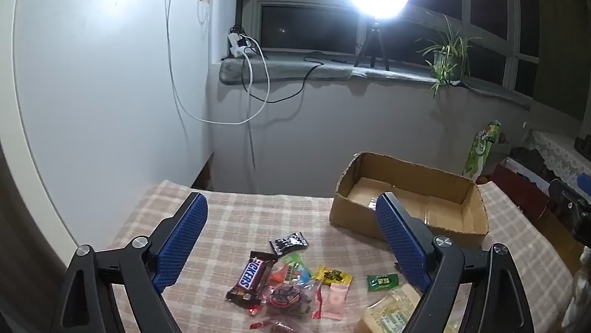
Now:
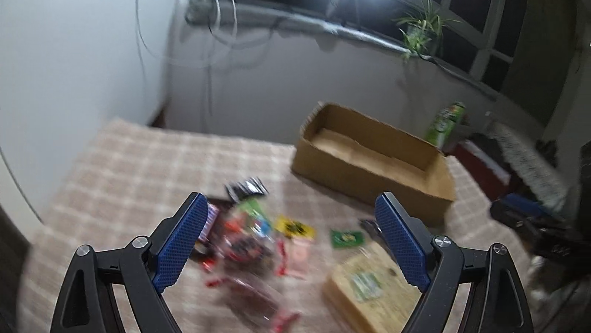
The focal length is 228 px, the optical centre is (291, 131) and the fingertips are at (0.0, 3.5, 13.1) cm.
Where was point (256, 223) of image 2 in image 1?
[297, 273]
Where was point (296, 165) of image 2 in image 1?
[334, 217]
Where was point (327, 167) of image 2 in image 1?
[364, 216]
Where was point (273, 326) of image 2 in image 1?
out of view
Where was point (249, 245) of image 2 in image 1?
[289, 292]
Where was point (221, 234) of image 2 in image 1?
[266, 285]
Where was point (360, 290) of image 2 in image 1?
[388, 328]
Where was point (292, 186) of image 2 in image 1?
[331, 237]
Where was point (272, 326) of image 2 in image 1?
out of view
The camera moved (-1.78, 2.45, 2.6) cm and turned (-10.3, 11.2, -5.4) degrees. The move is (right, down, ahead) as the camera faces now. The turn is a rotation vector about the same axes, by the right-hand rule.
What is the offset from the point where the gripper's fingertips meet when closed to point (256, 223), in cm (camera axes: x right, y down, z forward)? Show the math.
Match in image 1: (297, 273)
Lens distortion: noticeable, but triangulation still works here
Corrected for the turn = (297, 273) rotated by (10.3, -11.2, 5.4) degrees = (243, 221)
Shift in x = 243 − 256 = -13 px
Pixels from centre = 243 − 291 = -48 px
Depth = (focal length × move right − pixels from centre × move ahead) ÷ shift = (228 × (-1.78) − (-48) × 2.6) ÷ (-13) = (-405.84 − (-124.8)) ÷ (-13) = -281.04 ÷ (-13) = 21.6 cm
Right of the camera ≈ -3.5 cm
Down from the camera ≈ 9.3 cm
Offset = (right, down, depth) − fingertips = (-3.5, 9.3, 21.6) − (0.0, 3.5, 13.1) = (-3.5, 5.8, 8.5) cm
Between the fingers? no
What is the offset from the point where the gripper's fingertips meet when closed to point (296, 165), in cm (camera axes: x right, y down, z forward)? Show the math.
Match in image 1: (334, 217)
Lens distortion: too large to triangulate
Depth ≈ 32.4 cm
Right of the camera = (x − centre x) × depth ÷ focal length = (296 − 291) × 32.4 ÷ 228 = 0.7 cm
Down from the camera = (y − centre y) × depth ÷ focal length = (165 − 131) × 32.4 ÷ 228 = 4.8 cm
Offset = (right, down, depth) − fingertips = (0.7, 4.8, 32.4) − (0.0, 3.5, 13.1) = (0.7, 1.3, 19.3) cm
Between the fingers? no
